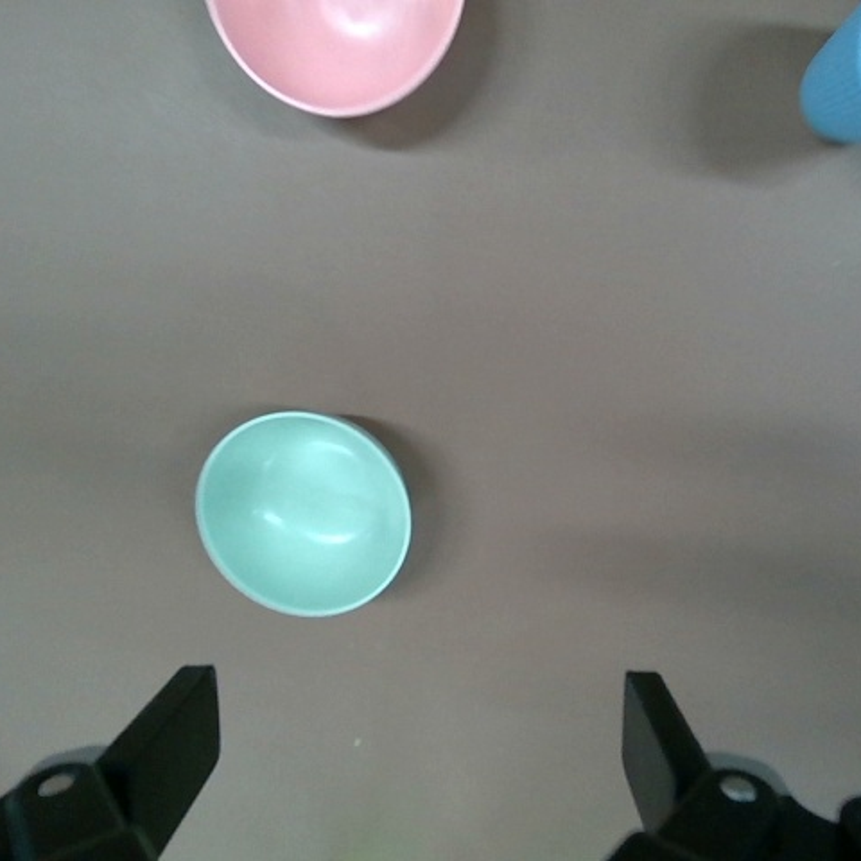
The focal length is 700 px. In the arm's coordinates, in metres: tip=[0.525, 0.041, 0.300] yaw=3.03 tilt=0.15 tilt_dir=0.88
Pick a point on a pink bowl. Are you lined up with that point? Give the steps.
Pink bowl: pixel (334, 58)
Where the gripper would land: (490, 413)
Error right in the picture ≈ -0.088 m
Error up in the picture ≈ 0.211 m
Picture right, in the arm's axes = (cos(yaw), sin(yaw)) = (cos(3.03), sin(3.03)) = (-0.994, 0.111)
Picture up, in the arm's axes = (-sin(yaw), cos(yaw)) = (-0.111, -0.994)
Move = error right * picture right + error up * picture up = -0.088 * (-0.994, 0.111) + 0.211 * (-0.111, -0.994) = (0.064, -0.220) m
Target = tip + move = (0.525, 0.041) + (0.064, -0.220) = (0.589, -0.179) m
Distance to move = sqrt(0.064^2 + (-0.220)^2) = 0.229 m
Lined up (within 0.02 m)? 0.229 >= 0.02, so no
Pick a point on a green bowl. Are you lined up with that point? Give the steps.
Green bowl: pixel (302, 497)
Where the gripper would land: (490, 413)
Error right in the picture ≈ -0.129 m
Error up in the picture ≈ -0.060 m
Picture right, in the arm's axes = (cos(yaw), sin(yaw)) = (cos(3.03), sin(3.03)) = (-0.994, 0.111)
Picture up, in the arm's axes = (-sin(yaw), cos(yaw)) = (-0.111, -0.994)
Move = error right * picture right + error up * picture up = -0.129 * (-0.994, 0.111) + (-0.060) * (-0.111, -0.994) = (0.135, 0.045) m
Target = tip + move = (0.525, 0.041) + (0.135, 0.045) = (0.660, 0.086) m
Distance to move = sqrt(0.135^2 + 0.045^2) = 0.142 m
Lined up (within 0.02 m)? 0.142 >= 0.02, so no
